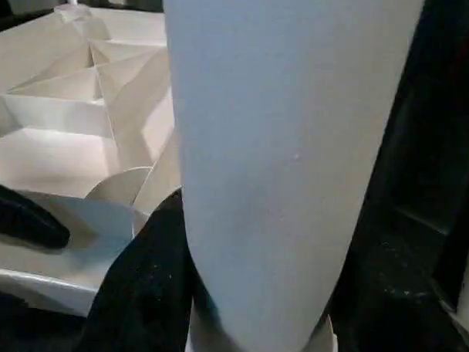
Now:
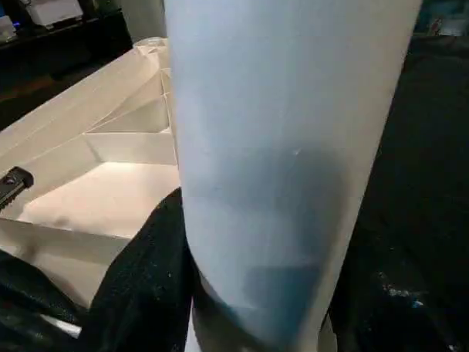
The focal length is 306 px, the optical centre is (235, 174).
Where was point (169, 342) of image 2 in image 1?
on the gripper
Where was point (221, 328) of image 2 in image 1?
on the gripper
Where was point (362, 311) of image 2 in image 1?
on the gripper
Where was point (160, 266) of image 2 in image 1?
on the gripper
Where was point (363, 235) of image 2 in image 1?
on the gripper
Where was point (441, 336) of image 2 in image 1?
on the gripper
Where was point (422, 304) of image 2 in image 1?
on the gripper
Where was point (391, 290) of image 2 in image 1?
on the gripper
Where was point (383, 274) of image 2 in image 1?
on the gripper
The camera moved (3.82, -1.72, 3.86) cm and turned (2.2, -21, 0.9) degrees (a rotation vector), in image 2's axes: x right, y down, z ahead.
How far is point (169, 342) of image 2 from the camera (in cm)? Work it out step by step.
Match in image 1: it moves with the camera, so can't triangulate
Depth ≈ 6.4 cm
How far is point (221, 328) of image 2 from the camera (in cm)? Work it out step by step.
Match in image 1: it moves with the camera, so can't triangulate
Depth ≈ 7.3 cm
